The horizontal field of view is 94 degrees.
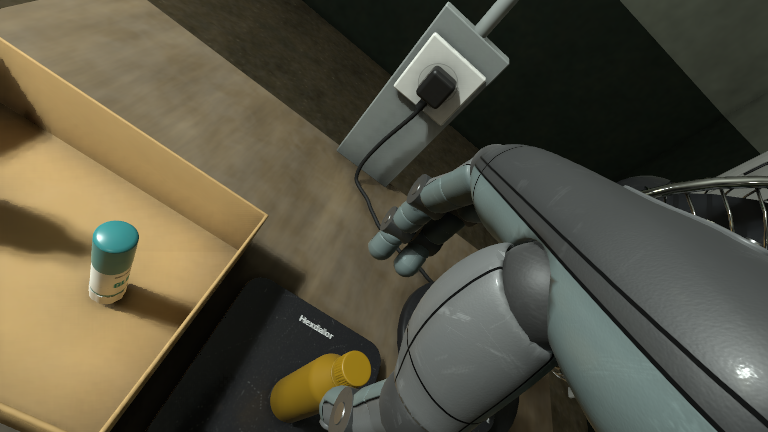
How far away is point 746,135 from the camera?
6.219ft

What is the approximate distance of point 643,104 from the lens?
2.135m

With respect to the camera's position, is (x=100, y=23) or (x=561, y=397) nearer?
(x=100, y=23)

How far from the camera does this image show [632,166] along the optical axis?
2.390 meters

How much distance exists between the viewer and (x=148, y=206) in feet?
1.176

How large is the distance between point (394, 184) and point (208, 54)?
131.7 cm

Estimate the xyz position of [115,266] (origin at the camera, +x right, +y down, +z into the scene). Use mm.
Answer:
(-185, 35, 249)

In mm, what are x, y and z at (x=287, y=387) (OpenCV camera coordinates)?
(-78, 138, 291)

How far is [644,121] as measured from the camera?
7.196 feet

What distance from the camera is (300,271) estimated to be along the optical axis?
422 mm

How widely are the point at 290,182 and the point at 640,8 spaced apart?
7.336ft

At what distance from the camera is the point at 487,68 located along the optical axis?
0.435m

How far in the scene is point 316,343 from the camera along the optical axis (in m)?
0.368

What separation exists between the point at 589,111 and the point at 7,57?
255.6 cm

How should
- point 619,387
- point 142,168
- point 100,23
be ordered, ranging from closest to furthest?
point 619,387 → point 142,168 → point 100,23

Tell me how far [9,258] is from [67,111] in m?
0.130

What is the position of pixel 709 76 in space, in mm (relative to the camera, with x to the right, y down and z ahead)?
(1771, -759, 1967)

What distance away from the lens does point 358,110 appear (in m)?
1.963

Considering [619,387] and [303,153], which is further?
[303,153]

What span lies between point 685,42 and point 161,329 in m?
2.586

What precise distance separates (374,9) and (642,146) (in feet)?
6.165

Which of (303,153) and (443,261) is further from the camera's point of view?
(443,261)

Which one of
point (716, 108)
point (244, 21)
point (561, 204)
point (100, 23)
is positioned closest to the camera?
point (561, 204)
